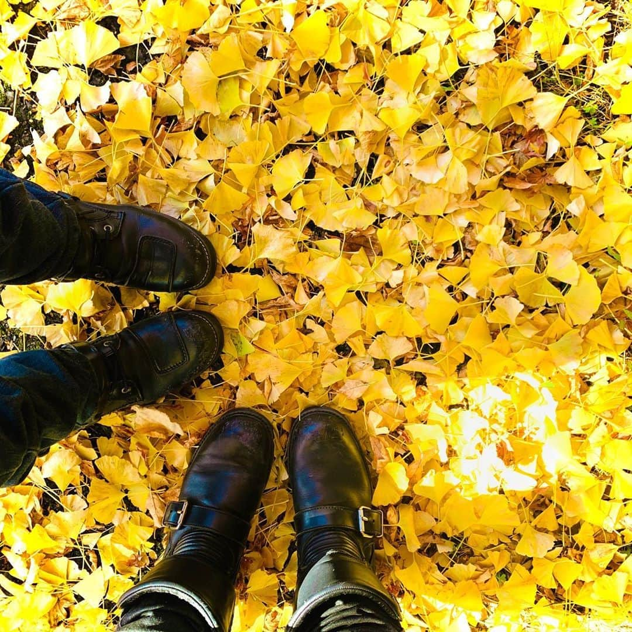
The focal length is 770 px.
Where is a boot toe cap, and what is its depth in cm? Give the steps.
Location: (232, 464)
Endpoints: (213, 505), (254, 411)
Size in pixels = √((254 − 213)² + (505 − 411)²) = 103 px
True size ≈ 13.4 cm
Distance from the camera = focal length × true size / size in pixels = 770 × 13.4 / 103 = 100.2 cm
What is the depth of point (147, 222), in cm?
98.0
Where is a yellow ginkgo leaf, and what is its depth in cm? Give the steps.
Location: (201, 83)
Endpoints: (192, 52), (210, 113)
Size in pixels = √((210 − 192)² + (113 − 52)²) = 64 px
True size ≈ 7.9 cm
Distance from the camera = focal length × true size / size in pixels = 770 × 7.9 / 64 = 95.0 cm
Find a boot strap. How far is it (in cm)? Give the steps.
Location: (342, 519)
Endpoints: (294, 517), (383, 522)
Size in pixels = √((383 − 294)² + (522 − 517)²) = 89 px
True size ≈ 11.2 cm
Distance from the camera = focal length × true size / size in pixels = 770 × 11.2 / 89 = 96.9 cm
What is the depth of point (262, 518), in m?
1.025
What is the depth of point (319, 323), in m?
1.001
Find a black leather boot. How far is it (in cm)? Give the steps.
Location: (151, 357)
Endpoints: (96, 378), (220, 329)
Size in pixels = √((220 − 96)² + (378 − 329)²) = 133 px
True size ≈ 17.1 cm
Distance from the camera = focal length × true size / size in pixels = 770 × 17.1 / 133 = 99.0 cm
